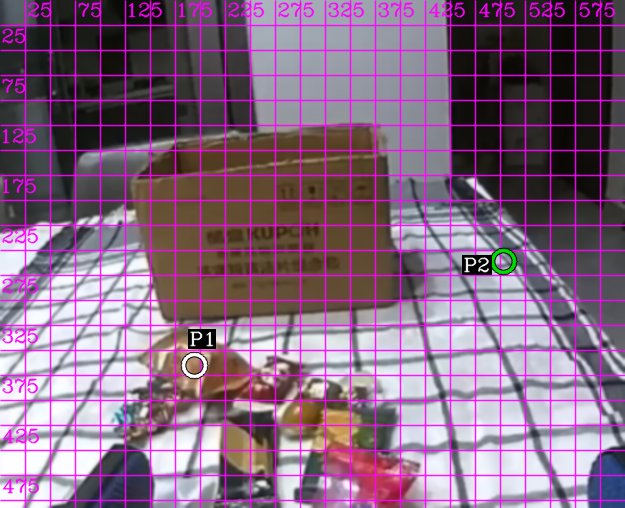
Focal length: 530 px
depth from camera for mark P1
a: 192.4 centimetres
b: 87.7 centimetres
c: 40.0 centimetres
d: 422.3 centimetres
c

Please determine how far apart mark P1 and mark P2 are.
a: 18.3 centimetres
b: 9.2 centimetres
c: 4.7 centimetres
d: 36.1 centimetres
d

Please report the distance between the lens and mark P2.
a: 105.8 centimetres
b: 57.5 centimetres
b

